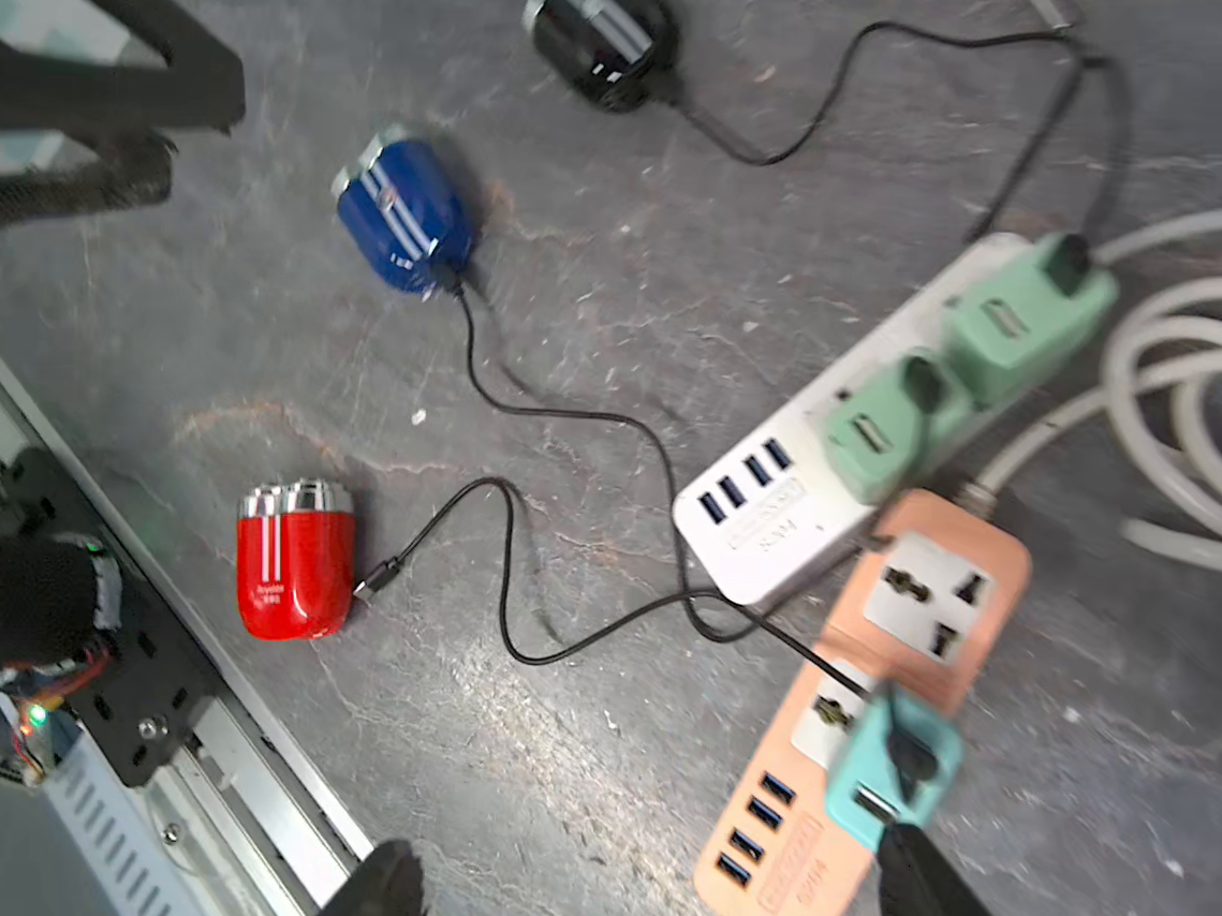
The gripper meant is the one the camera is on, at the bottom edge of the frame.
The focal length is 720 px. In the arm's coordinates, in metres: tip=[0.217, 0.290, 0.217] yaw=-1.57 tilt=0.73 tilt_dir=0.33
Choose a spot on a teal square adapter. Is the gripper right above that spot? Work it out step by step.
Teal square adapter: pixel (898, 763)
Spot straight below the gripper: (780, 756)
Offset right in the picture ≈ 0.039 m
Offset up in the picture ≈ 0.004 m
Picture right, in the arm's axes = (cos(yaw), sin(yaw)) = (cos(-1.57), sin(-1.57)) = (0.001, -1.000)
Picture up, in the arm's axes = (-sin(yaw), cos(yaw)) = (1.000, 0.001)
Move = offset right × picture right + offset up × picture up = 0.039 × (0.001, -1.000) + 0.004 × (1.000, 0.001) = (0.004, -0.039) m
Goal = tip + move = (0.217, 0.290) + (0.004, -0.039) = (0.221, 0.251) m
Length of the move = √(0.004² + (-0.039)²) = 0.039 m
Lined up (within 0.02 m)? 0.039 ≥ 0.02, so no
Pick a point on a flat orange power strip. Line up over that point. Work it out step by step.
Flat orange power strip: pixel (926, 595)
Spot straight below the gripper: (780, 756)
Offset right in the picture ≈ 0.053 m
Offset up in the picture ≈ 0.052 m
Picture right, in the arm's axes = (cos(yaw), sin(yaw)) = (cos(-1.57), sin(-1.57)) = (0.001, -1.000)
Picture up, in the arm's axes = (-sin(yaw), cos(yaw)) = (1.000, 0.001)
Move = offset right × picture right + offset up × picture up = 0.053 × (0.001, -1.000) + 0.052 × (1.000, 0.001) = (0.052, -0.053) m
Goal = tip + move = (0.217, 0.290) + (0.052, -0.053) = (0.269, 0.237) m
Length of the move = √(0.052² + (-0.053)²) = 0.074 m
Lined up before the move (within 0.02 m)? 0.074 ≥ 0.02, so no
